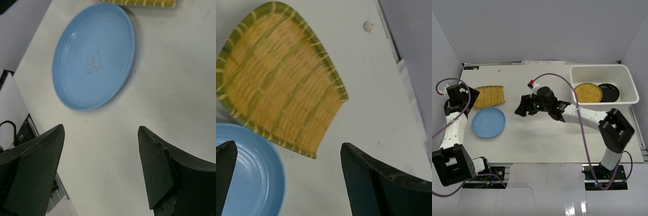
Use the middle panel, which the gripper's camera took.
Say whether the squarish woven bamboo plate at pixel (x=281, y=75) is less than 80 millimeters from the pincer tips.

no

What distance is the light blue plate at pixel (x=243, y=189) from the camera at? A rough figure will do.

Maybe 288 millimeters.

